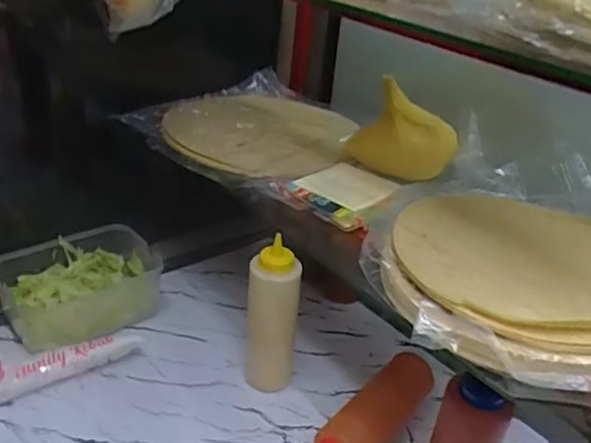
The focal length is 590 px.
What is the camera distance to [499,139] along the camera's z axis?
2.173 ft

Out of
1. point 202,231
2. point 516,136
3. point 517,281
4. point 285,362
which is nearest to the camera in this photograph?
point 517,281

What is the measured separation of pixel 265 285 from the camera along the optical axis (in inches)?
26.63

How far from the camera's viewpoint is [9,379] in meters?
0.694

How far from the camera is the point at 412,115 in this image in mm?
685

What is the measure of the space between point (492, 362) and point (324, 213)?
0.235 metres

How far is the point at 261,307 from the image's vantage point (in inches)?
27.58

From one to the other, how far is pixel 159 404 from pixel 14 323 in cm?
24.6

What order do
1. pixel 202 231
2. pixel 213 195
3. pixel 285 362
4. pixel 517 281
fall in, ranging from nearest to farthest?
pixel 517 281, pixel 285 362, pixel 213 195, pixel 202 231

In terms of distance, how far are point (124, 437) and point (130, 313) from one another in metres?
0.186

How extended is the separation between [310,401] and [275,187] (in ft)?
0.934

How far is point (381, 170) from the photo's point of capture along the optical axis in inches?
28.41

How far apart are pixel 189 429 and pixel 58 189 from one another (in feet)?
1.839

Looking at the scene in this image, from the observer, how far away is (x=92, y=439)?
658 millimetres

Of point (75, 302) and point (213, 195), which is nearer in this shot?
point (75, 302)

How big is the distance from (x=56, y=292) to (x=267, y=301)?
0.291 m

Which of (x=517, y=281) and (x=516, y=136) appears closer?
(x=517, y=281)

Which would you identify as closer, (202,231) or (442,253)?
(442,253)

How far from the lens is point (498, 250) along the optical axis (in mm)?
522

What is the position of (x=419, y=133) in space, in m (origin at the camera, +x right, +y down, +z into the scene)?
(0.140, -0.100, 0.670)

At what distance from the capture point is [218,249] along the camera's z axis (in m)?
0.989

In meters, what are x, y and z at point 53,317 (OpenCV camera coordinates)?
(-0.313, 0.124, 0.767)

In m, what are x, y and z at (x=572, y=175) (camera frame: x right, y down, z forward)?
(0.288, -0.048, 0.619)
